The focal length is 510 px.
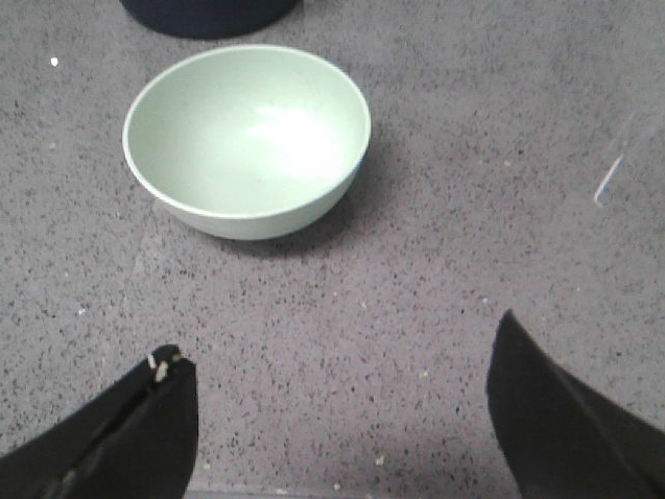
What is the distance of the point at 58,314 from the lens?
277 mm

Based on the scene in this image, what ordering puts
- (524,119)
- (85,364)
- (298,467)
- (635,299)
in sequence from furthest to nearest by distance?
(524,119) → (635,299) → (85,364) → (298,467)

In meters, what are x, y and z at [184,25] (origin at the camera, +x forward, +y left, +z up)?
(0.393, 0.114, 0.172)

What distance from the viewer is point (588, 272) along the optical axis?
11.60 inches

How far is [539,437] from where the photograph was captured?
0.300 ft

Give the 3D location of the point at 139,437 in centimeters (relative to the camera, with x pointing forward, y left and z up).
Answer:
(8.8, 3.3, -3.2)

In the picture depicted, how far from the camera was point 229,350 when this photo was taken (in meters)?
0.268

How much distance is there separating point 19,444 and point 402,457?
0.178 metres

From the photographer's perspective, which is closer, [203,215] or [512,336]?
[512,336]

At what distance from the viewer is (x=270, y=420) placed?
9.81 inches

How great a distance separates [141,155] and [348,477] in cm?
19.5

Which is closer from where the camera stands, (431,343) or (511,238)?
(431,343)

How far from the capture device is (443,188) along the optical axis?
1.073 feet

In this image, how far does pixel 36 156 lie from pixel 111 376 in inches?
6.69

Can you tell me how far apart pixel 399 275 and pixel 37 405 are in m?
0.195

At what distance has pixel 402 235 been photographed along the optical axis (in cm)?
30.7

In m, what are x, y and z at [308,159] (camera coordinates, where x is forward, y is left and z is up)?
(0.336, 0.016, 0.059)

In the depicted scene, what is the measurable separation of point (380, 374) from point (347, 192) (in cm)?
12.0

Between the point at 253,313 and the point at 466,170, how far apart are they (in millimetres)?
166

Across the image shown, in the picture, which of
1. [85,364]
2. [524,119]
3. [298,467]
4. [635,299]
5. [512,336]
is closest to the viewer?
[512,336]

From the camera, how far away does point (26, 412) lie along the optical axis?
0.250m

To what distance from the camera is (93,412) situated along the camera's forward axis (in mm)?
85

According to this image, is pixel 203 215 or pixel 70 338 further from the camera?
pixel 70 338
